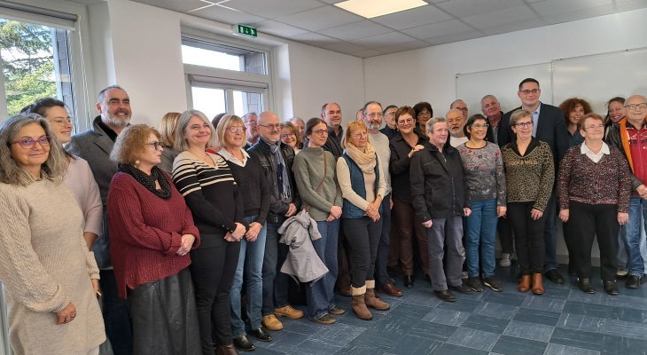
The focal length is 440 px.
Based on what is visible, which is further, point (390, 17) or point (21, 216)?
point (390, 17)

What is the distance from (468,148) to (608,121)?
5.21ft

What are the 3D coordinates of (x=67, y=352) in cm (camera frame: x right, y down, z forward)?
(-107, 73, 181)

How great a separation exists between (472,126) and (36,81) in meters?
3.61

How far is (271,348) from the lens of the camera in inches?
117

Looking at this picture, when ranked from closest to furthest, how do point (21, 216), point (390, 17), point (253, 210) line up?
point (21, 216), point (253, 210), point (390, 17)

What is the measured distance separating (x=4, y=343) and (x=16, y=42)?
2.24m

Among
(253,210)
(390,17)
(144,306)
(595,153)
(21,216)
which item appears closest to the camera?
(21,216)

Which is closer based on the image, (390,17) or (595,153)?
(595,153)

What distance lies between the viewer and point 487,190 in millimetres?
3744

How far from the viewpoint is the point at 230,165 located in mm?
2805

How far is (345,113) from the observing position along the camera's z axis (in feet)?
22.3

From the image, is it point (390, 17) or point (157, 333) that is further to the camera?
point (390, 17)

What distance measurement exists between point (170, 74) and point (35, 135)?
8.38 ft

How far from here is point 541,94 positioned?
562cm

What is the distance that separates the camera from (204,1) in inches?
155

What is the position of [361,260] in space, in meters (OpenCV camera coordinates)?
(0.29, 0.64, 3.36)

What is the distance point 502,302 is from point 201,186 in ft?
8.70

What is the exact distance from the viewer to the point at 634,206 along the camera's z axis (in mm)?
3854

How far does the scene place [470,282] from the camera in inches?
156

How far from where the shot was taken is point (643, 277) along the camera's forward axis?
3.93m

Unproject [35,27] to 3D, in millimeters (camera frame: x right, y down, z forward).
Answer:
(-2328, -1213, 3514)

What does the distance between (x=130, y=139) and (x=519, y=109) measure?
334 cm
